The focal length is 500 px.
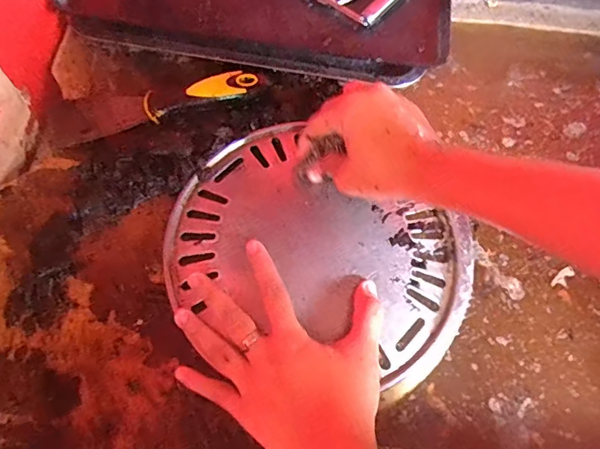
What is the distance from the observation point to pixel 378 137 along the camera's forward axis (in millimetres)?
340

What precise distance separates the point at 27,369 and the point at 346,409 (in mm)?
239

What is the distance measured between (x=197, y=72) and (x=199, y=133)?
6.8 centimetres

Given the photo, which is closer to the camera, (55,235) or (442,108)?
(55,235)

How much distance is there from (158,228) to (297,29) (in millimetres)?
235

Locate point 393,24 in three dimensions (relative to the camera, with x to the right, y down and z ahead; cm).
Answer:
(9.3, -19.8, 49.0)

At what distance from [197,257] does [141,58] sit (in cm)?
21.4

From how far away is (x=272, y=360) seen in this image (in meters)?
0.349

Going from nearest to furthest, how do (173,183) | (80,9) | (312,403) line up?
(312,403)
(173,183)
(80,9)

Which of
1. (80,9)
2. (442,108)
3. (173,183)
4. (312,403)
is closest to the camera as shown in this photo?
(312,403)

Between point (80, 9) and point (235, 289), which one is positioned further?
point (80, 9)

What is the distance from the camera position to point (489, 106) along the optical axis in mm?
575

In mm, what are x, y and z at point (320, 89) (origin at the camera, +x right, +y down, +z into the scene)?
(20, -129, 476)

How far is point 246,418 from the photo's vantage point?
345 mm

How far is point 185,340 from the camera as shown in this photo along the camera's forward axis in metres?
0.379

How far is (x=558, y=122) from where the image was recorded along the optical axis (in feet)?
1.842

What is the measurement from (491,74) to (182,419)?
0.515m

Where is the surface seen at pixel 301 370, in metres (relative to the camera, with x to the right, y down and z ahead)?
(0.001, 0.101, 0.342)

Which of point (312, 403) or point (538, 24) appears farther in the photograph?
point (538, 24)

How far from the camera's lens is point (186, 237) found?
1.328 feet

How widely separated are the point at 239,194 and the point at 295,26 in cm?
18.6

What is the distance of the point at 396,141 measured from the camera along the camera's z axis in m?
0.338

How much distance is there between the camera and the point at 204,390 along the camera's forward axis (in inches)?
14.01
